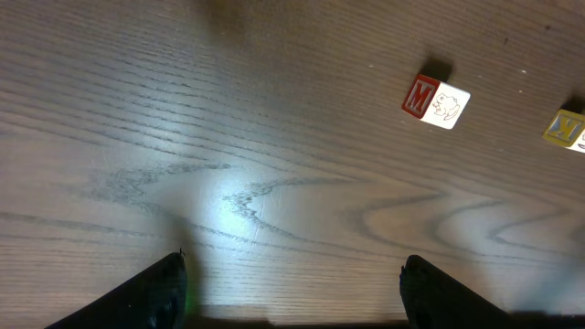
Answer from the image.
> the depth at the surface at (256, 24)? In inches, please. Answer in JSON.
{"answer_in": 7.5}
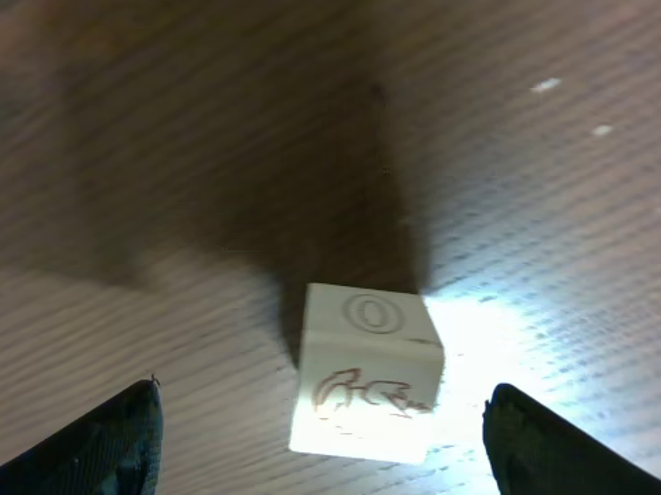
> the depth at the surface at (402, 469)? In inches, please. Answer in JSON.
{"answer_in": 5.4}
